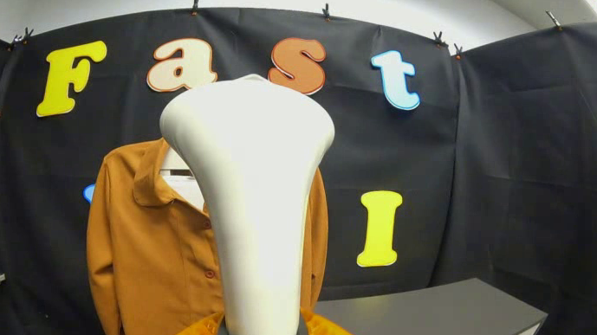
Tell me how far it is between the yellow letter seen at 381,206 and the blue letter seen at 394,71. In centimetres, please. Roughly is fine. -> 57 centimetres
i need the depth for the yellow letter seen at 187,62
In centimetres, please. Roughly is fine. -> 82 centimetres
